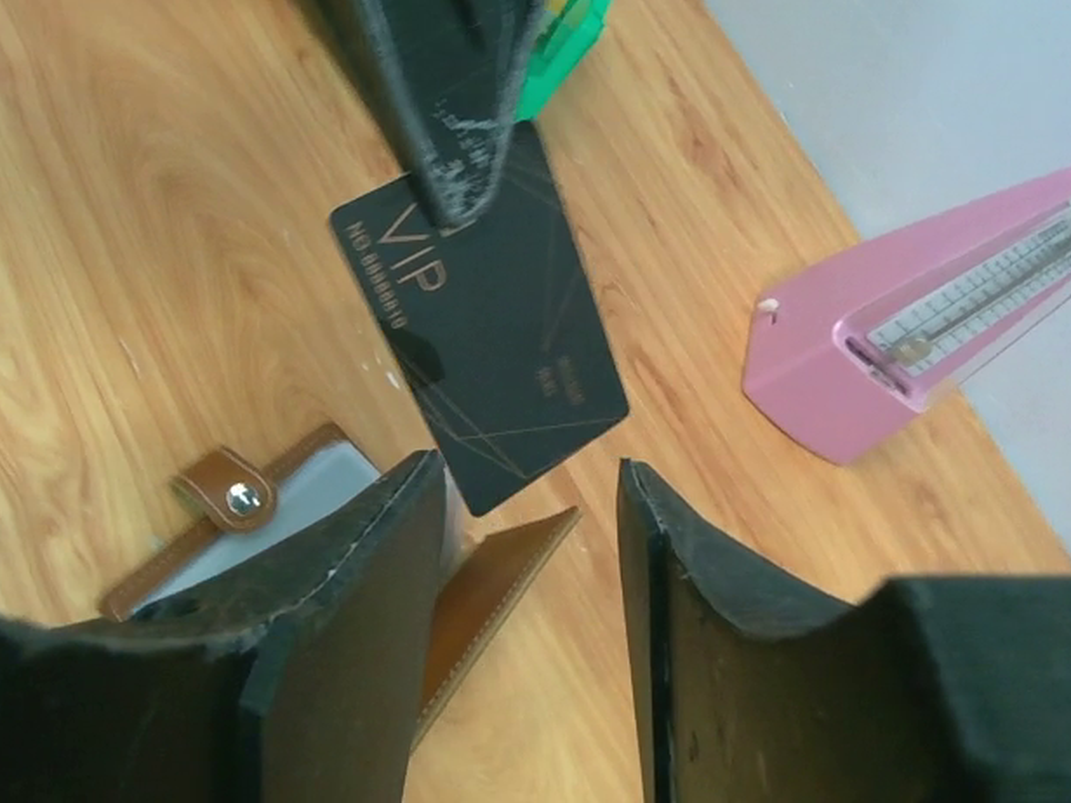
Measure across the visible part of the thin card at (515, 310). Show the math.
True size: about 5.1 cm
Endpoints: (401, 365), (584, 278)
Size in the image = sqrt((584 - 401)^2 + (365 - 278)^2) = 203 px
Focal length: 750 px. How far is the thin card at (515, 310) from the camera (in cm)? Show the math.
Depth = focal length * true size / size in the image = 750 * 5.1 / 203 = 18.8 cm
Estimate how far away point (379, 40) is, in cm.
13.7
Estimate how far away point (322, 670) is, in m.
0.078
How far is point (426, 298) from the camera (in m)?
0.169
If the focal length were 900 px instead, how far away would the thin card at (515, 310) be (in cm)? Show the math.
Depth = focal length * true size / size in the image = 900 * 5.1 / 203 = 22.6 cm
